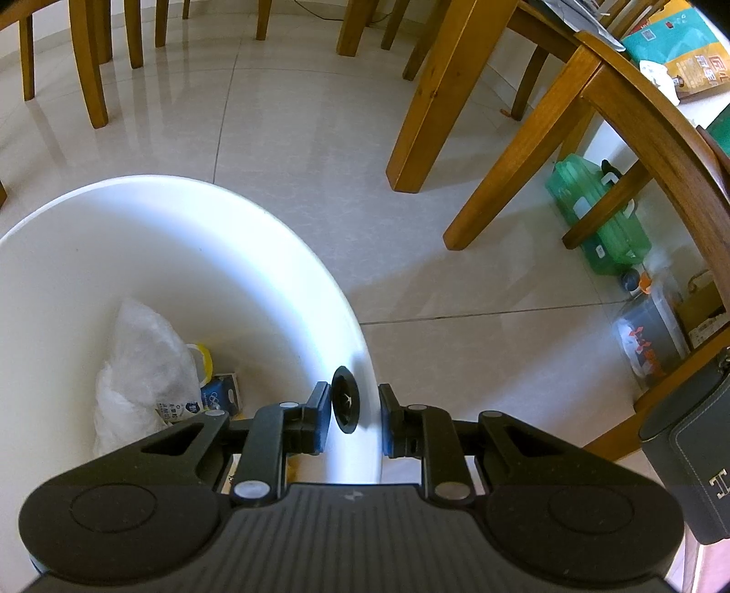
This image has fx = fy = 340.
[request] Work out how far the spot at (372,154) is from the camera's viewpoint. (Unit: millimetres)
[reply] 629 millimetres.
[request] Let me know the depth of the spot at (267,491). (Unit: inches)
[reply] 2.1 inches.
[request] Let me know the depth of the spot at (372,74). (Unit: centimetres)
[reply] 85.7 centimetres.
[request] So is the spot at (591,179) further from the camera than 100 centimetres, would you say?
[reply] No.
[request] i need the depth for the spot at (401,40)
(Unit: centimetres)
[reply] 109.6 centimetres.
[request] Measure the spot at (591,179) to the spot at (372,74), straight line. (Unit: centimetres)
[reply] 70.1 centimetres.
